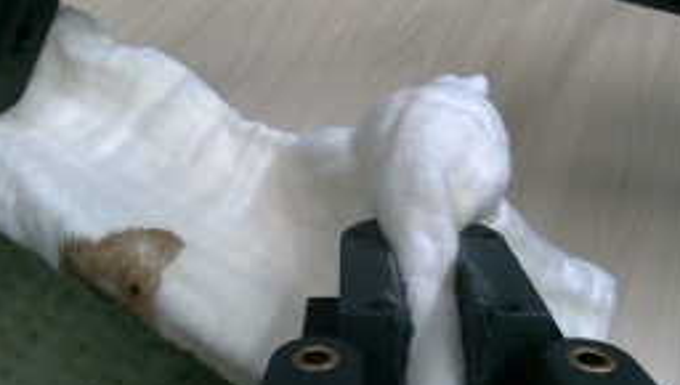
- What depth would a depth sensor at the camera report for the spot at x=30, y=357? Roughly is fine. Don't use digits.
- Twenty-eight centimetres
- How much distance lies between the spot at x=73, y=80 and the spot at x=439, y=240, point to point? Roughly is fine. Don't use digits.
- Twelve centimetres
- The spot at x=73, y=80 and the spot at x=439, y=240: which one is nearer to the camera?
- The spot at x=439, y=240
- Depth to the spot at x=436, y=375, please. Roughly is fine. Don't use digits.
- Nine centimetres
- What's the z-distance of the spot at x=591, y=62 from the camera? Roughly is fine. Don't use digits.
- Forty-six centimetres
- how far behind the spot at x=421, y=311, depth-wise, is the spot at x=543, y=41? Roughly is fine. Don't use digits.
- Thirty-eight centimetres
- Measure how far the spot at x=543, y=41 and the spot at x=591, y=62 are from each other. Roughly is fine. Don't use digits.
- Four centimetres
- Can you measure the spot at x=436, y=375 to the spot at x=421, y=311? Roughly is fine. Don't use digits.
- One centimetre
